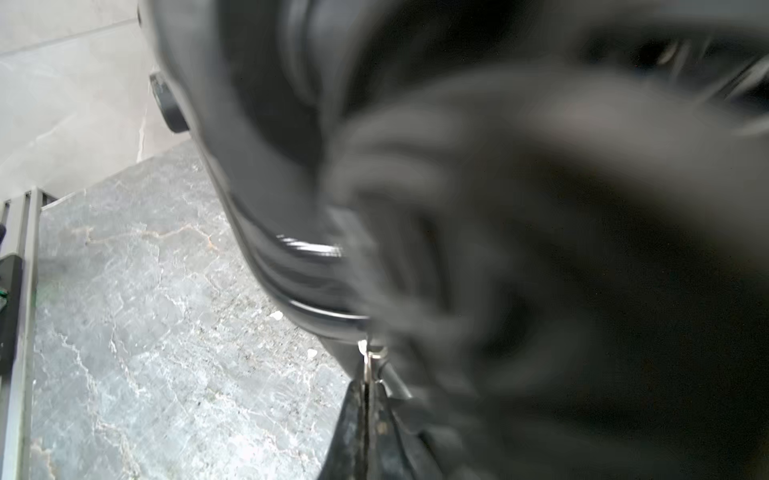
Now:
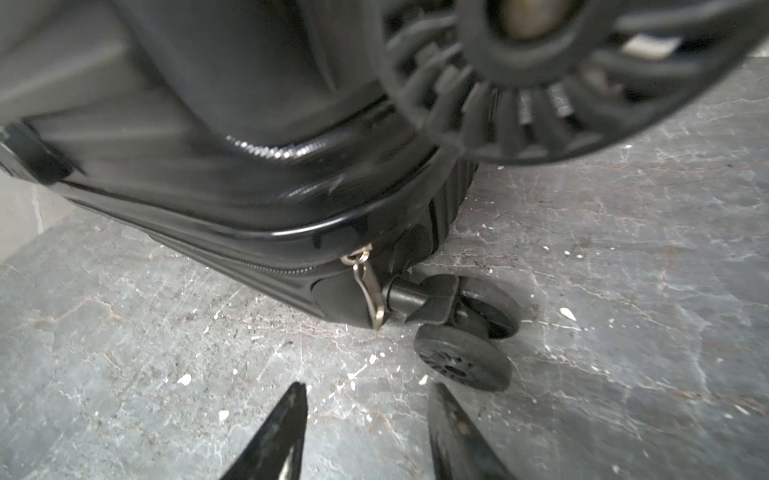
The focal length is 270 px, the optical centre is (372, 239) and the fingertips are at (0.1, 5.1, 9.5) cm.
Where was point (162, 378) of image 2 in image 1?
[257, 309]
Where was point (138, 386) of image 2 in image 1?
[235, 310]
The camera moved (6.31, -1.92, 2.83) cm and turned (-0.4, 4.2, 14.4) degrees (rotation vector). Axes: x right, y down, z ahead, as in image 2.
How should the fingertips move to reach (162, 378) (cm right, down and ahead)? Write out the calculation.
In image 1: (257, 309)
Lens distortion: small
Corrected for the turn = (257, 309) rotated by (0.4, -4.2, -14.4) degrees = (255, 339)
Shift in x = 255 - 162 = 93 px
Pixels from centre = 255 - 372 = -117 px
Depth = (focal length * move right - pixels from centre * move ahead) / shift = (270 * 6.31 - (-117) * 2.83) / 93 = (1703.7 - (-331.11)) / 93 = 2034.81 / 93 = 21.9 cm
Right of the camera ~ -17.1 cm
Down from the camera ~ 10.5 cm
Offset = (right, down, depth) - fingertips = (-17.1, 10.5, 21.9) - (0.1, 5.1, 9.5) = (-17.2, 5.4, 12.4) cm
Would closing now pinch that exact spot? no
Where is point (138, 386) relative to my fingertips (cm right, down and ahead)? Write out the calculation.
In image 1: (235, 310)
Lens distortion: small
Corrected for the turn = (235, 310) rotated by (0.4, -4.2, -14.4) degrees = (233, 346)
Shift in x = 233 - 138 = 95 px
Pixels from centre = 233 - 372 = -139 px
Depth = (focal length * move right - pixels from centre * move ahead) / shift = (270 * 6.31 - (-139) * 2.83) / 95 = (1703.7 - (-393.37)) / 95 = 2097.07 / 95 = 22.1 cm
Right of the camera ~ -19.2 cm
Down from the camera ~ 11.3 cm
Offset = (right, down, depth) - fingertips = (-19.2, 11.3, 22.1) - (0.1, 5.1, 9.5) = (-19.3, 6.2, 12.6) cm
Would closing now pinch that exact spot? no
